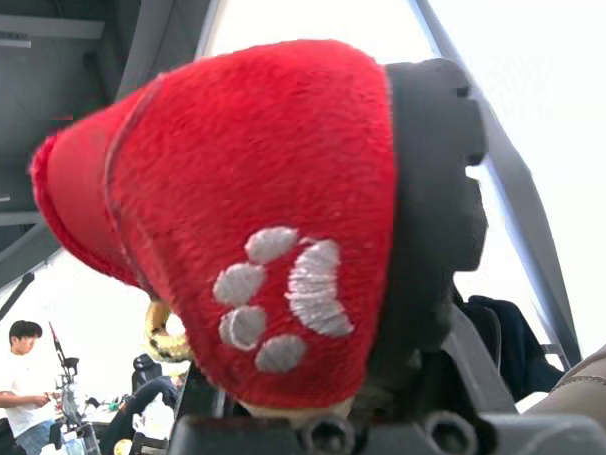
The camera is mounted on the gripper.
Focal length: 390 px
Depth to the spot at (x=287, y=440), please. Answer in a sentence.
The depth at the spot at (x=287, y=440) is 5.2 cm.
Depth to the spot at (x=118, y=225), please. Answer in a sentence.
The depth at the spot at (x=118, y=225) is 7.8 cm.
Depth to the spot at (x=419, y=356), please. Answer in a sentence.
The depth at the spot at (x=419, y=356) is 7.9 cm.
